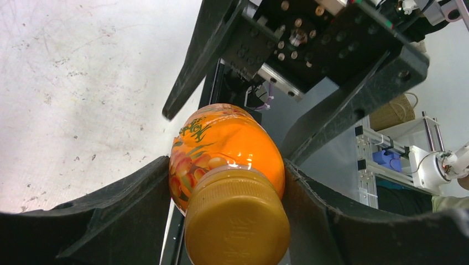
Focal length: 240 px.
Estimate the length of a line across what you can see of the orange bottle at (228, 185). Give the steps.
Actual size ≈ 5.7 cm
Edge pixels: (170, 191), (284, 180)
Apparent size = √((284 − 170)² + (191 − 180)²) = 115 px
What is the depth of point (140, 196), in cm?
9.4
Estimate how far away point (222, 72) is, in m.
0.58
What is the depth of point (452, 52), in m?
2.14
